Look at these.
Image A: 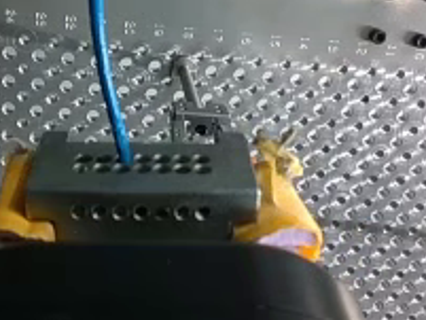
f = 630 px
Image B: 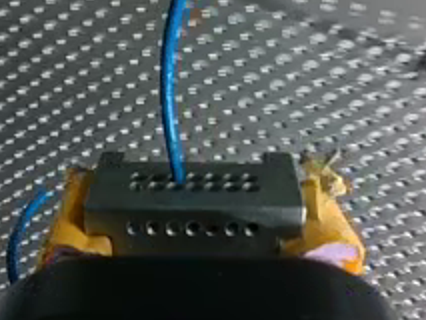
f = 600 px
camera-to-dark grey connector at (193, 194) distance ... 12.2 cm
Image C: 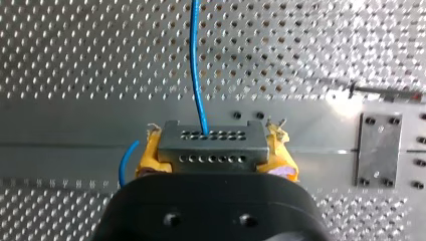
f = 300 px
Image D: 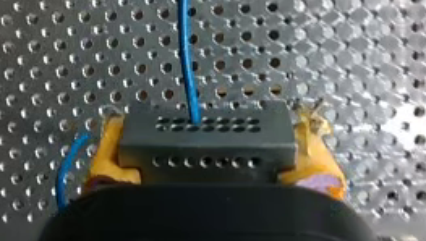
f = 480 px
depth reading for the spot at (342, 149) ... 35.6 cm
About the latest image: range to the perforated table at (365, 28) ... 34.8 cm
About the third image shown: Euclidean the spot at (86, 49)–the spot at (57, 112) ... 9.8 cm
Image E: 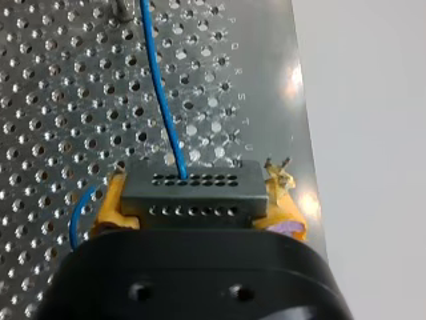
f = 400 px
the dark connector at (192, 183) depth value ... 12.2 cm
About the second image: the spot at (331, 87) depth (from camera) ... 44.5 cm
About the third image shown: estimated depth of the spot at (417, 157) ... 39.8 cm
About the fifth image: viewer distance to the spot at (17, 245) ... 30.0 cm
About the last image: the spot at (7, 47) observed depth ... 30.7 cm
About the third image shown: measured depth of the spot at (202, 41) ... 39.3 cm
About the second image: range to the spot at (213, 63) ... 45.4 cm
